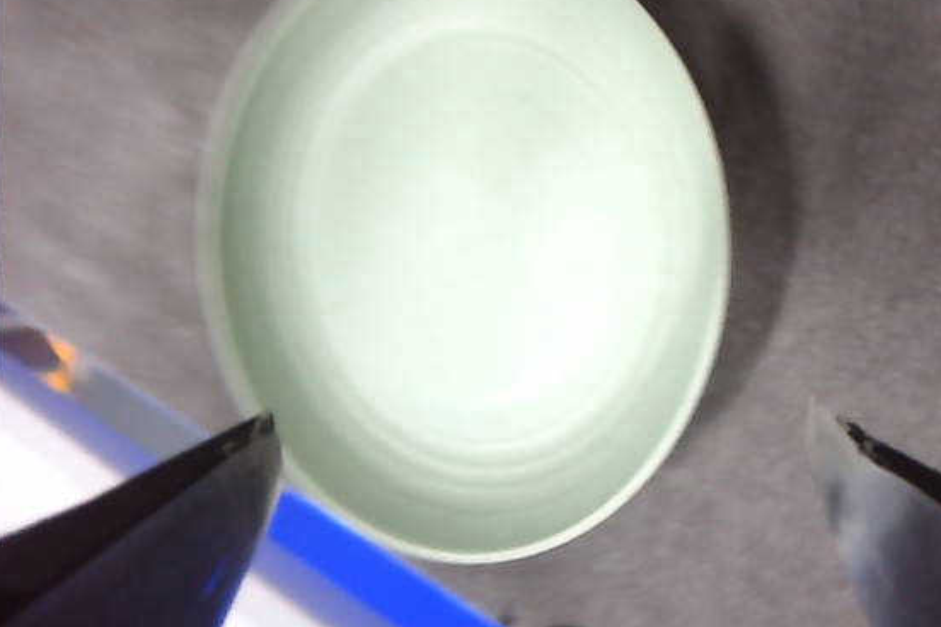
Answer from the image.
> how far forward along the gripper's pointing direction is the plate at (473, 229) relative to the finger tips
Approximately 13.8 cm
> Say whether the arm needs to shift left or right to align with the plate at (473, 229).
Left
